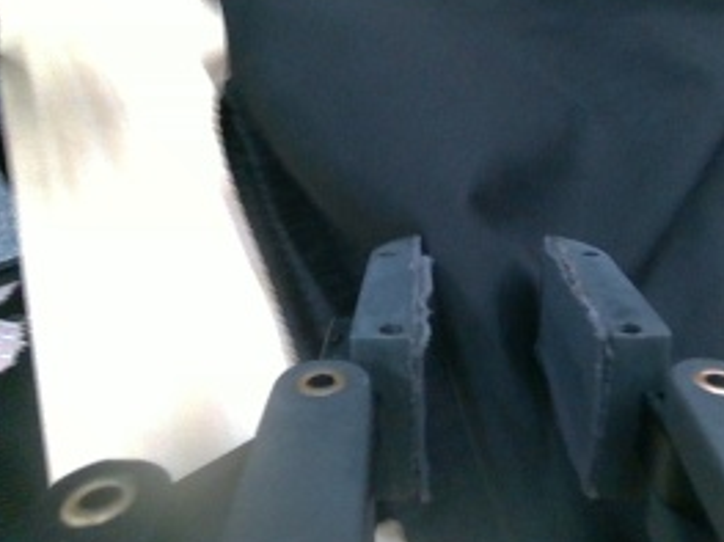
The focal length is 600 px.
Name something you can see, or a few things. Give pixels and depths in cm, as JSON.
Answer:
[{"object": "garment", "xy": [620, 100], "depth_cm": 18.9}]

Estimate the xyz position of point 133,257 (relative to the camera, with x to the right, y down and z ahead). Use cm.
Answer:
(-8.7, -0.6, 24.2)

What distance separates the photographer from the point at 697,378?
0.225 ft

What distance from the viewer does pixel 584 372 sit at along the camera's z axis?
82 mm

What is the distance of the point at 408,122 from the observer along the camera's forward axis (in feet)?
0.58

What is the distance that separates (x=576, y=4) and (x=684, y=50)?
0.140ft

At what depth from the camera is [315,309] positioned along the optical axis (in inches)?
6.60

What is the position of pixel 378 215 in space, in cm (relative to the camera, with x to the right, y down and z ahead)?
(0.5, -1.5, 16.5)

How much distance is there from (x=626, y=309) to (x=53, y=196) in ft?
0.84

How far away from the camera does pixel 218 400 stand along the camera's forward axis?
7.81 inches

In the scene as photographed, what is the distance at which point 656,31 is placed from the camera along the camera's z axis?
0.657 ft

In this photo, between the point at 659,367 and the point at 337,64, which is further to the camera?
the point at 337,64

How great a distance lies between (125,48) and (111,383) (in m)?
0.20

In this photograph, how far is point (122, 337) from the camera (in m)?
0.22

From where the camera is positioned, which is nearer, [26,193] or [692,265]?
[692,265]

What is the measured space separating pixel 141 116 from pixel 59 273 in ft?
0.29

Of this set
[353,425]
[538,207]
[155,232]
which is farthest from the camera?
[155,232]

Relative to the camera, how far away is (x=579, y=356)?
8.5 cm
